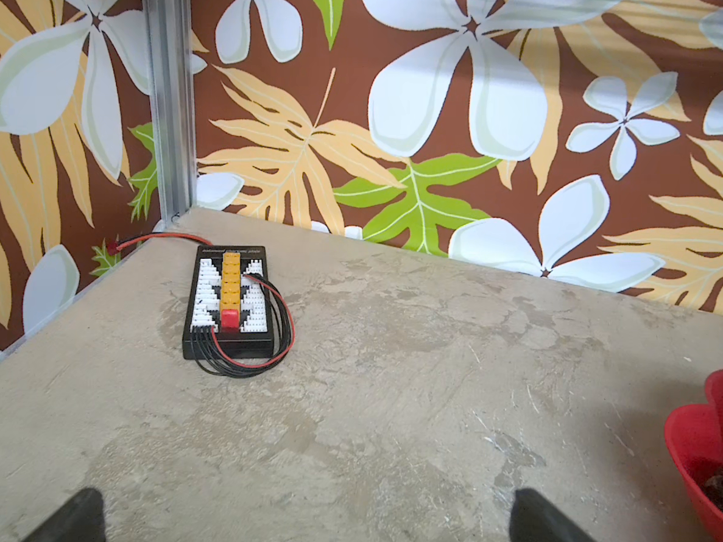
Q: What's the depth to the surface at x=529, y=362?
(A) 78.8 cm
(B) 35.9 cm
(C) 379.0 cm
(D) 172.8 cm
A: B
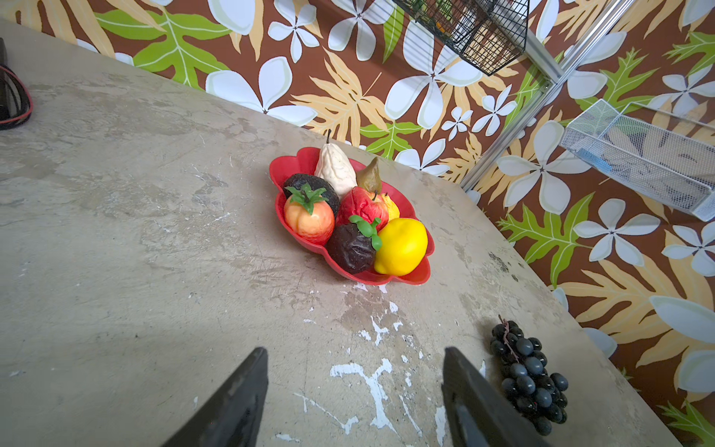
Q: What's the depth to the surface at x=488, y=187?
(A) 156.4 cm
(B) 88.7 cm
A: B
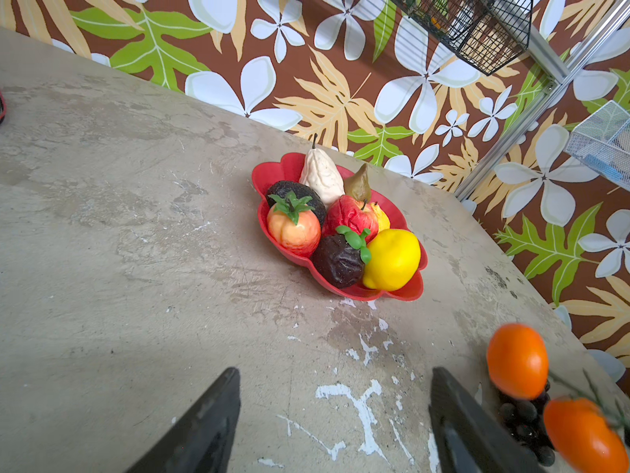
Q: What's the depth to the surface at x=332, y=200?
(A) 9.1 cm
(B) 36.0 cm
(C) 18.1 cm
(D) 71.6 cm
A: B
